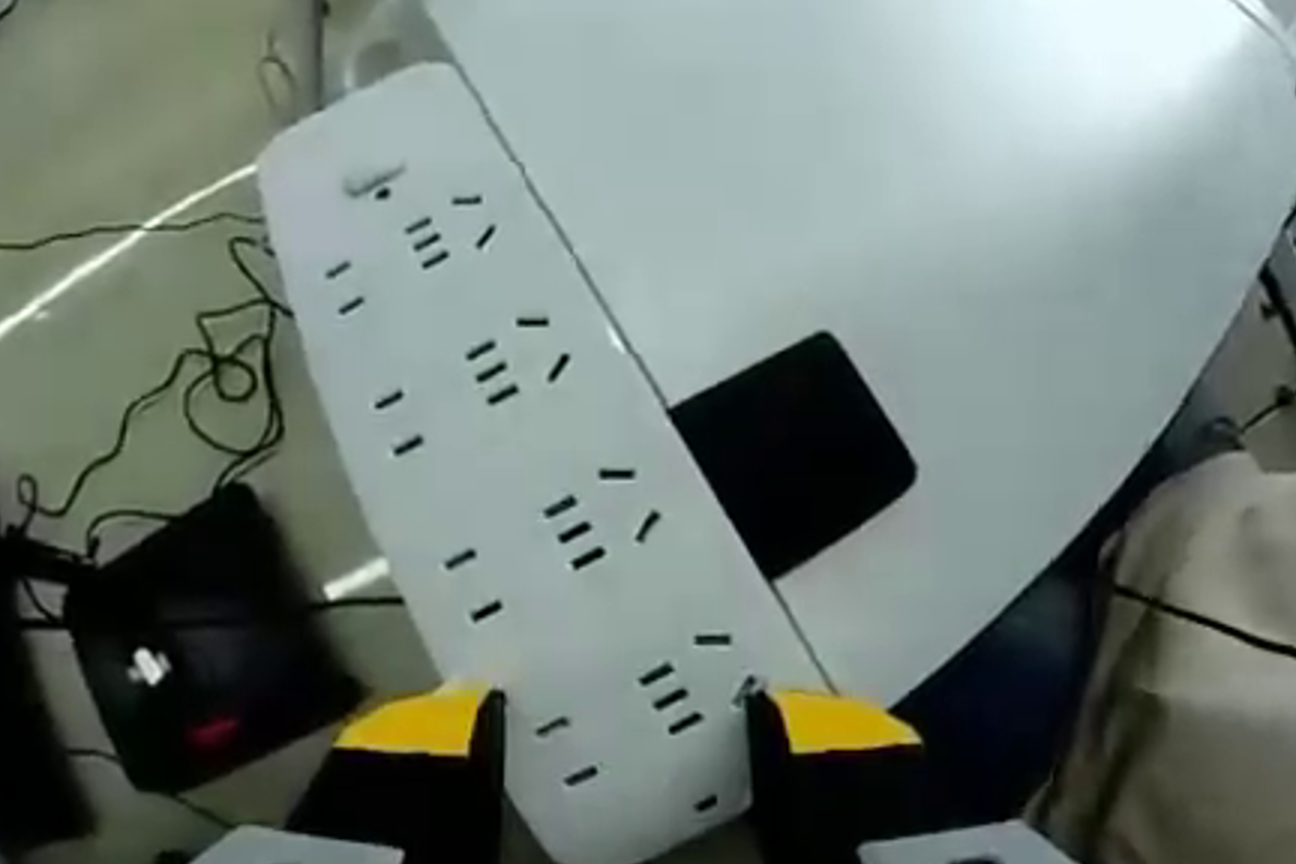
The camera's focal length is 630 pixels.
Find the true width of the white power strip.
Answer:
~71mm
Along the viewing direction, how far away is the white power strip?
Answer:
~131mm
